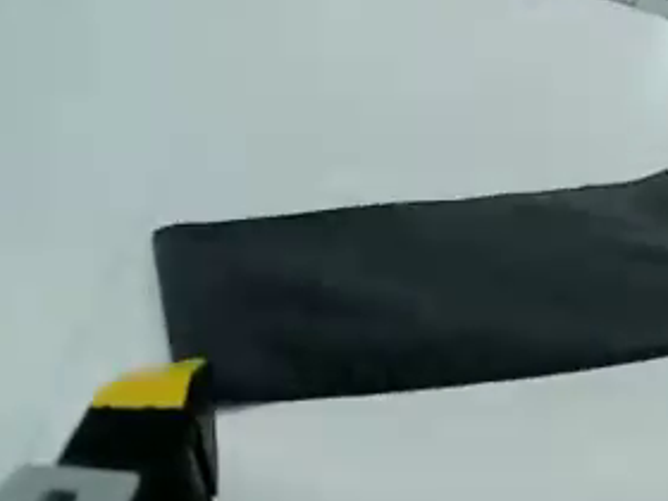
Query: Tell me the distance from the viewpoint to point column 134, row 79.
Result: 33.4 cm from the camera.
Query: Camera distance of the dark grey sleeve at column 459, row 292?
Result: The depth is 20.9 cm.
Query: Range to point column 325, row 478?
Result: It's roughly 15.0 cm from the lens.
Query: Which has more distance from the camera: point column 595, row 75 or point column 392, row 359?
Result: The farther one is point column 595, row 75.
